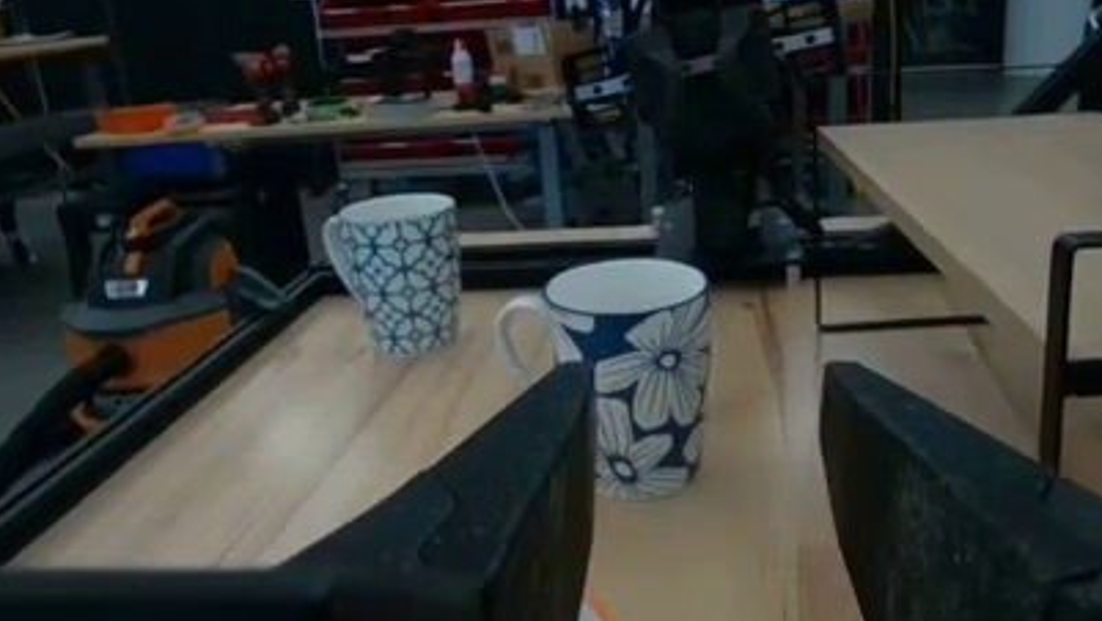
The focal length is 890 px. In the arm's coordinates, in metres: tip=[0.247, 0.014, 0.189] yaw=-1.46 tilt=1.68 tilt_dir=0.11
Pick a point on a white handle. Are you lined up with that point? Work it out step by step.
White handle: at (523, 303)
Spot straight below the gripper: below the picture
Error right in the picture ≈ -0.080 m
Error up in the picture ≈ 0.339 m
Picture right, in the arm's axes = (cos(yaw), sin(yaw)) = (cos(-1.46), sin(-1.46)) = (0.111, -0.994)
Picture up, in the arm's axes = (-sin(yaw), cos(yaw)) = (0.994, 0.111)
Move = error right × picture right + error up × picture up = -0.080 × (0.111, -0.994) + 0.339 × (0.994, 0.111) = (0.328, 0.117) m
Goal = tip + move = (0.247, 0.014) + (0.328, 0.117) = (0.575, 0.131) m
Length of the move = √(0.328² + 0.117²) = 0.348 m
Lined up (within 0.02 m)? 0.348 ≥ 0.02, so no
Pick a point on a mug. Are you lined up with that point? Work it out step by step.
Mug: at (622, 306)
Spot straight below the gripper: below the picture
Error right in the picture ≈ -0.028 m
Error up in the picture ≈ 0.316 m
Picture right, in the arm's axes = (cos(yaw), sin(yaw)) = (cos(-1.46), sin(-1.46)) = (0.111, -0.994)
Picture up, in the arm's axes = (-sin(yaw), cos(yaw)) = (0.994, 0.111)
Move = error right × picture right + error up × picture up = -0.028 × (0.111, -0.994) + 0.316 × (0.994, 0.111) = (0.311, 0.063) m
Goal = tip + move = (0.247, 0.014) + (0.311, 0.063) = (0.558, 0.077) m
Length of the move = √(0.311² + 0.063²) = 0.317 m
Lined up (within 0.02 m)? 0.317 ≥ 0.02, so no
